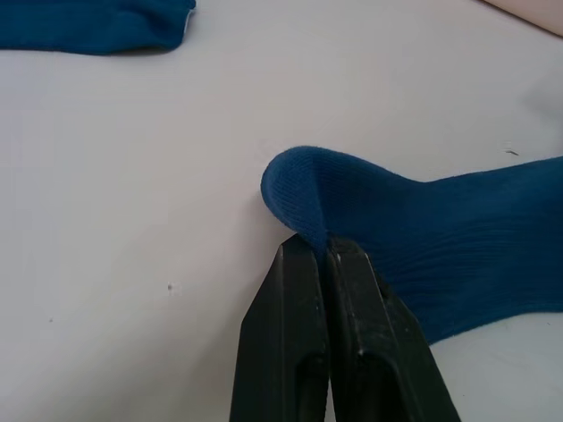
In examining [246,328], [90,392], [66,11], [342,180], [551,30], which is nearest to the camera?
[246,328]

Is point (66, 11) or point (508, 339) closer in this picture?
point (508, 339)

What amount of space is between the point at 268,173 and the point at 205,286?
3.8cm

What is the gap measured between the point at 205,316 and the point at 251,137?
81mm

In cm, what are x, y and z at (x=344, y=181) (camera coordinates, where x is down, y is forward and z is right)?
(-0.9, 10.9, 1.9)

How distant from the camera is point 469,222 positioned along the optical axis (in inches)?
4.56

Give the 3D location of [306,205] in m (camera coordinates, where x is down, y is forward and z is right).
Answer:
(-0.002, 0.097, 0.007)

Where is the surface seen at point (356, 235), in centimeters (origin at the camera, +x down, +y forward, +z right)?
(0.7, 10.7, 2.2)

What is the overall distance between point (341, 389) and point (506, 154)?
0.527 ft

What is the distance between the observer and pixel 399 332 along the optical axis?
0.06 meters

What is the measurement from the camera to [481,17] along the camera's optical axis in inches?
11.75

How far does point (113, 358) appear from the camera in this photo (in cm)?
9.1

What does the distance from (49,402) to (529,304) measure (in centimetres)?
13.6

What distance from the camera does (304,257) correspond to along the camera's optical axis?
0.250 ft

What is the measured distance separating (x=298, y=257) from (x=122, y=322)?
0.180ft

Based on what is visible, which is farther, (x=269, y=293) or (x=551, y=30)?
(x=551, y=30)

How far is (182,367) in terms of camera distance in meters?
0.09

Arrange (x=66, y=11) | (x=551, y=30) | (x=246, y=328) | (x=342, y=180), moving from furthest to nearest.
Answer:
1. (x=551, y=30)
2. (x=66, y=11)
3. (x=342, y=180)
4. (x=246, y=328)

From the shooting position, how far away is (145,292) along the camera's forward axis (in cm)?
10.2

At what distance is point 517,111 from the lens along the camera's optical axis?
0.671 feet

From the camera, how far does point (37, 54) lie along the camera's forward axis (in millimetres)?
170

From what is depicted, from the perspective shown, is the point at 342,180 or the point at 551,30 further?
the point at 551,30

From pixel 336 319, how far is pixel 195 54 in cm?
17.2
